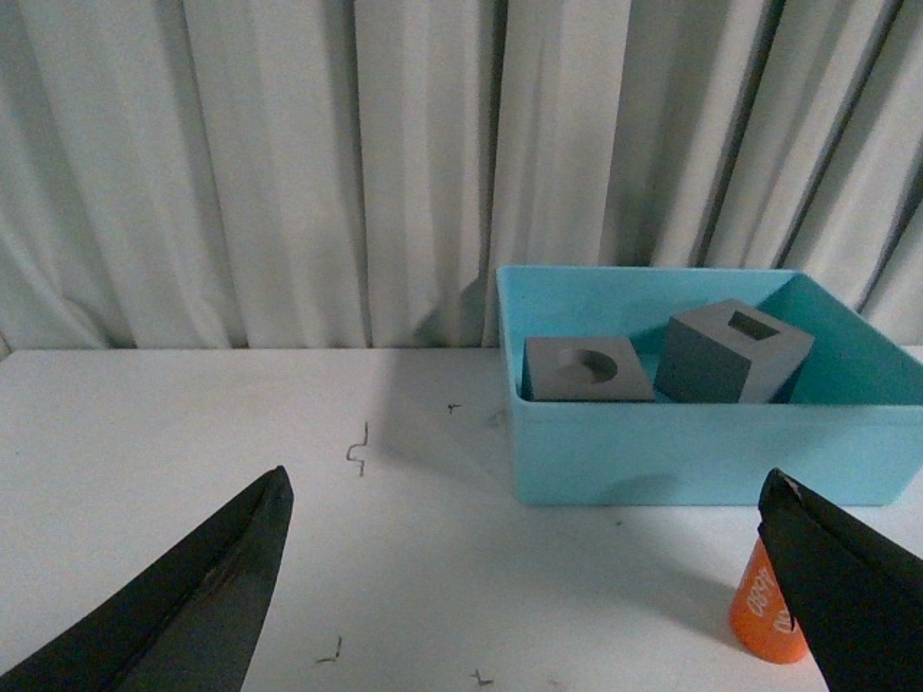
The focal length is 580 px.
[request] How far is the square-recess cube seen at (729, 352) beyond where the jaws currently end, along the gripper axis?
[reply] Looks like 33.6 cm.
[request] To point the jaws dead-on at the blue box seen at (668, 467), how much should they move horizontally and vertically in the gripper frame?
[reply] Move 14.1 cm right and 20.9 cm down.
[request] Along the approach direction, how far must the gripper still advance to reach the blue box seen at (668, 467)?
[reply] It's 24.1 cm.
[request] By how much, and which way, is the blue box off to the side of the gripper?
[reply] From here, 14.1 cm right.
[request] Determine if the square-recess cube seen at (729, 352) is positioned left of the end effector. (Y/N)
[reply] N
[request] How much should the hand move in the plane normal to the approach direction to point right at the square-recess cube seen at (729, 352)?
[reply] Go 21.5 cm right and 16.8 cm down.
